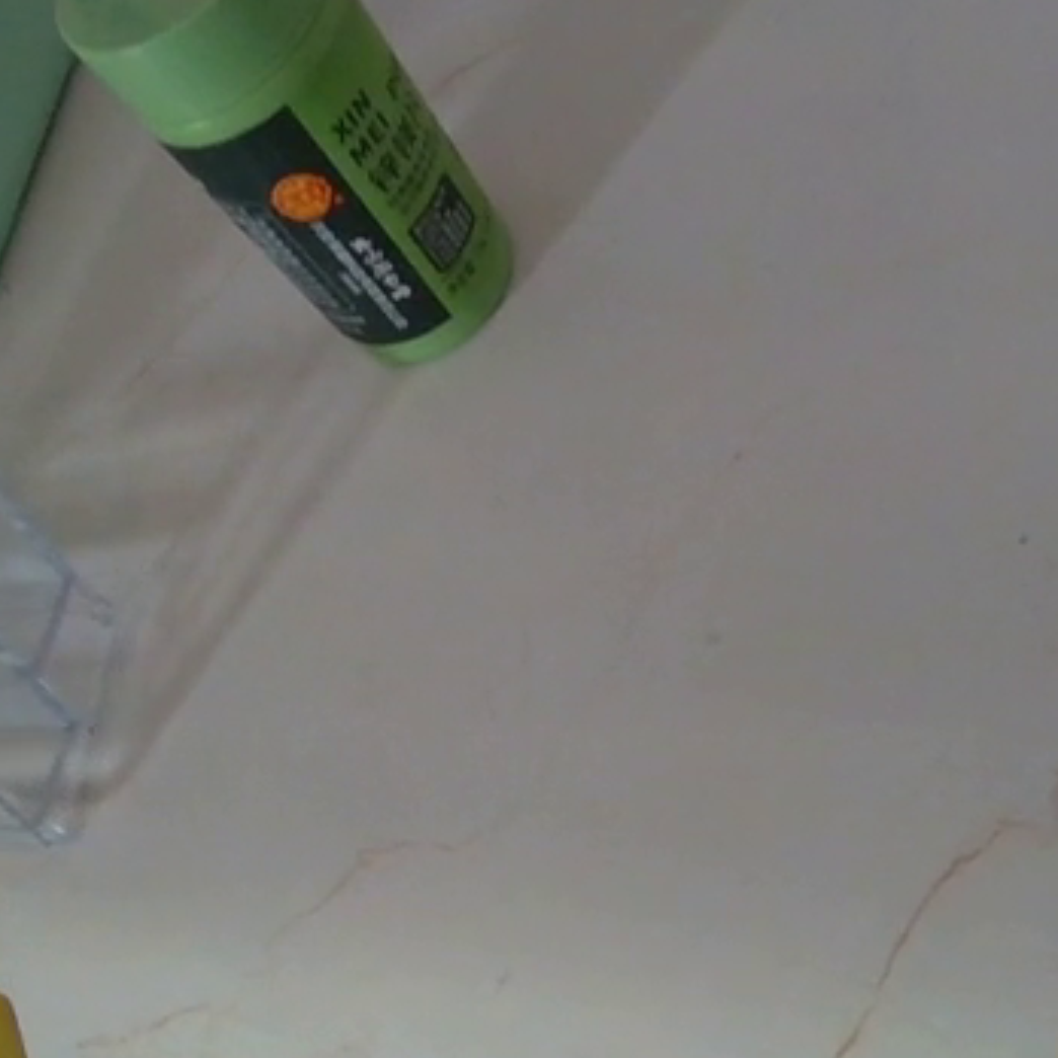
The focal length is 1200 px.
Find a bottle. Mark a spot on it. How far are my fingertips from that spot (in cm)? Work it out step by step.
Where the fingertips would meet: at (543, 1056), depth ≈ 9.4 cm
Bottle: at (211, 7), depth ≈ 20.8 cm
Ahead = object depth - fingertip depth = 20.8 - 9.4 = 11.4 cm
Right of the fingertips ≈ -5.7 cm
Down from the fingertips ≈ -14.3 cm
Distance = √(ahead² + right² + down²) = √(11.4² + (-5.7)² + (-14.3)²) = 19.2 cm
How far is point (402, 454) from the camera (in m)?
0.29
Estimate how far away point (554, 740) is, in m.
0.25
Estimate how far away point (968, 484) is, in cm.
23.4
